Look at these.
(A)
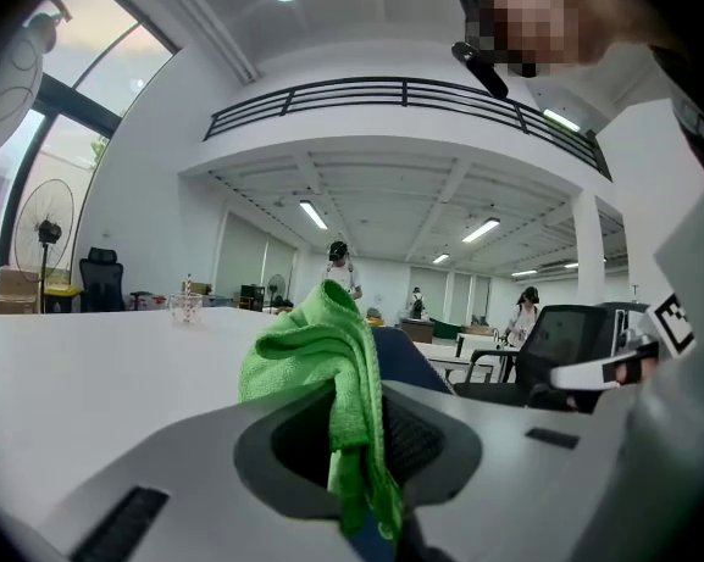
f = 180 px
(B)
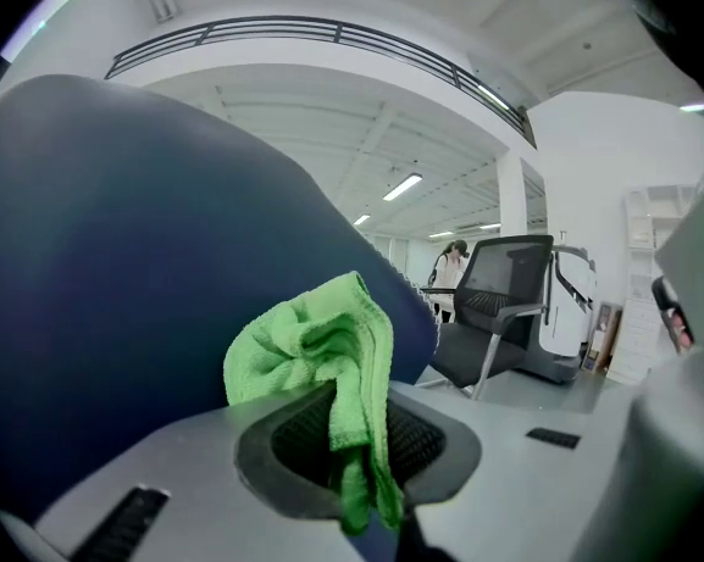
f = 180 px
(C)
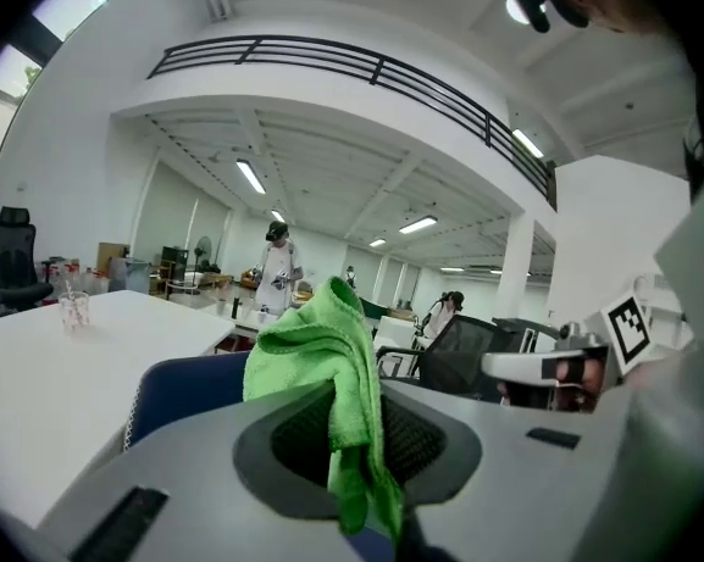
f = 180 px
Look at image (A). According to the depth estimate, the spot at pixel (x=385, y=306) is 5.56 m from the camera.
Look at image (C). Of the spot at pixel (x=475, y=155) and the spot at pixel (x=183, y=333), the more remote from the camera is the spot at pixel (x=475, y=155).
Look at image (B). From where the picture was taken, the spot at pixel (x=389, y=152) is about 2.57 m away.
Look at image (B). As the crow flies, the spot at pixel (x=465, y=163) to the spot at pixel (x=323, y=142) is 2.26 m.
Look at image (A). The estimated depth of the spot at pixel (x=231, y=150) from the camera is 1.78 m.
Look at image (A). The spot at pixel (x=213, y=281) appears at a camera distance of 3.00 m.
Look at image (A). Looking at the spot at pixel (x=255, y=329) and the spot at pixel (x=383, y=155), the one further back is the spot at pixel (x=383, y=155).
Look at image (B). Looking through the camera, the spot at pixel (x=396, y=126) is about 1.96 m away.
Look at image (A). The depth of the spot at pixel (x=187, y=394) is 0.15 m.
